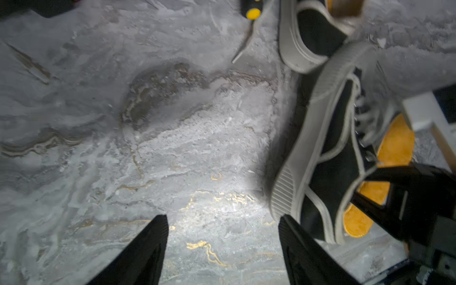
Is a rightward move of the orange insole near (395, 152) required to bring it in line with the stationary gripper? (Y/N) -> N.
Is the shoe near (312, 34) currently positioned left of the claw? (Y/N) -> N.
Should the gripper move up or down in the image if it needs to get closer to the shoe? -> Up.
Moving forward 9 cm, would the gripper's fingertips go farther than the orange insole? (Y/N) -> N.
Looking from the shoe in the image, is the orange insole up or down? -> Down.
